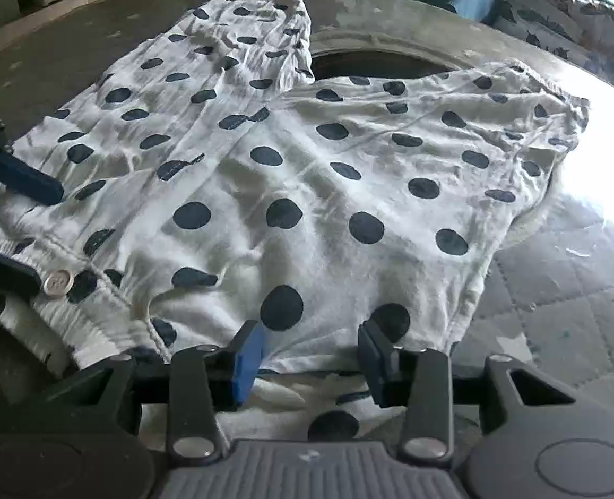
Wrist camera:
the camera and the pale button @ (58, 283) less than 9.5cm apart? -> No
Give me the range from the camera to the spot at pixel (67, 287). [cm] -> 16.7cm
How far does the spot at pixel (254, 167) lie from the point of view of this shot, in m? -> 0.232m
